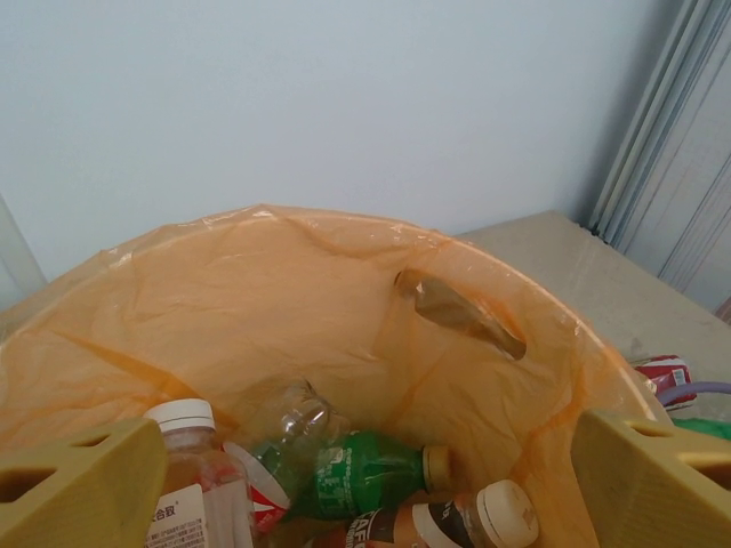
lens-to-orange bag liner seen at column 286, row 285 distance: 288 millimetres
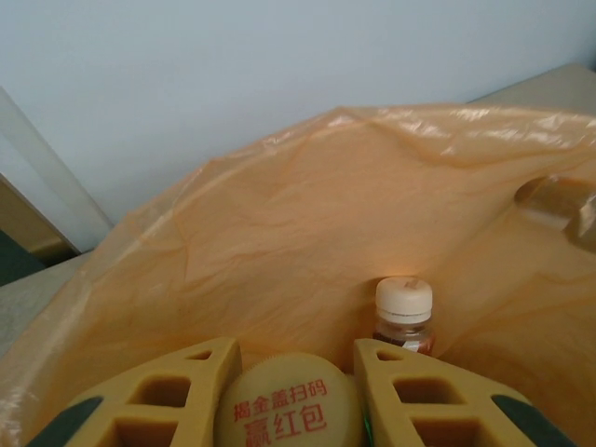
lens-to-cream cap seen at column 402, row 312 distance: 208 millimetres
